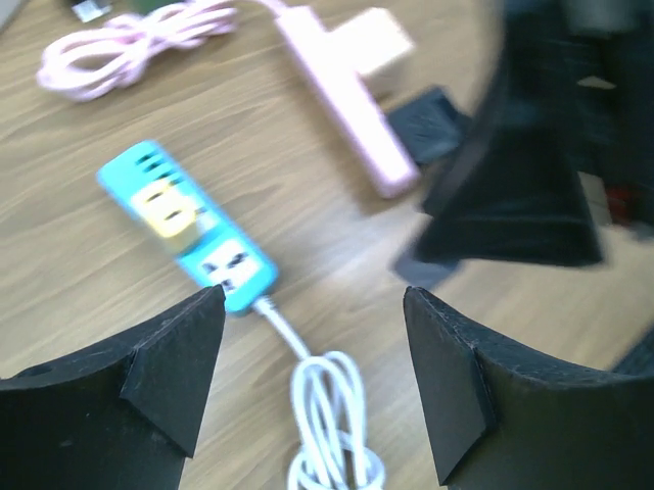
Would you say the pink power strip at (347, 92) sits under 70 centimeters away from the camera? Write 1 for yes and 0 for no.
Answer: 1
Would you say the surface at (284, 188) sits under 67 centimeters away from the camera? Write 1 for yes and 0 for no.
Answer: 1
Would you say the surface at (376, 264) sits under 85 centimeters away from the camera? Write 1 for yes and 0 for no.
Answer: 1
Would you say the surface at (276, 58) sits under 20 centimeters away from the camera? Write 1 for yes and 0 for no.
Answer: 0
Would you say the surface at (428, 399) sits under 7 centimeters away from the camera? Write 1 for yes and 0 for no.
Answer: 0
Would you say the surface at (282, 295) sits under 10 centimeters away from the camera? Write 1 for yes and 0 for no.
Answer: 0
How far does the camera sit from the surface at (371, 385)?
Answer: 32.8 centimeters
